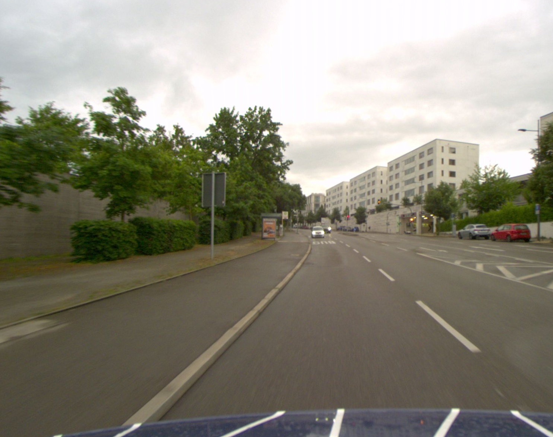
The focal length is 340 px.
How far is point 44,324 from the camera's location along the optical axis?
6.39m

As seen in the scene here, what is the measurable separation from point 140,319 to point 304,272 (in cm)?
812

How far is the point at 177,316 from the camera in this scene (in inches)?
270

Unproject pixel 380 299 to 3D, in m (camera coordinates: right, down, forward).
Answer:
(2.63, 2.01, 8.02)

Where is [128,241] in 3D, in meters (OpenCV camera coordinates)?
(-6.09, 1.04, 16.09)

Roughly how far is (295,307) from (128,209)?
11.7 m

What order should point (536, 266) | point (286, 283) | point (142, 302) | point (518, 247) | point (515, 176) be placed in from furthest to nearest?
point (515, 176) > point (518, 247) > point (536, 266) > point (286, 283) > point (142, 302)

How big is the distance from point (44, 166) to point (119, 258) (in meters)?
5.95

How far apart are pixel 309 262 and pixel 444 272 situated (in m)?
7.48

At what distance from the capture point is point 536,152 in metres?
22.2

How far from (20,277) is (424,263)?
14.8 m

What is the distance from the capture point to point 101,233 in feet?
47.6

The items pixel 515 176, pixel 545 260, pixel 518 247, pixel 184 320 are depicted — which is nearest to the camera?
pixel 184 320

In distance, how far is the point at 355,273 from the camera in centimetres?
1276

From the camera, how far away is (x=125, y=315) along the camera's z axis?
7.03 m

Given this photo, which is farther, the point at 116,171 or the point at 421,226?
the point at 421,226

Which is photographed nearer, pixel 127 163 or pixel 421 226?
pixel 127 163

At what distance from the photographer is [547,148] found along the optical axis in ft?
70.9

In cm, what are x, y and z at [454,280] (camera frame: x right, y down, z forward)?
(564, 196, 972)

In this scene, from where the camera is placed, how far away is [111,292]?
927cm

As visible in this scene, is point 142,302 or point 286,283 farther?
point 286,283

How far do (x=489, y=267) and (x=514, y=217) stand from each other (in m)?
29.8

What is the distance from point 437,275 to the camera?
36.6 feet
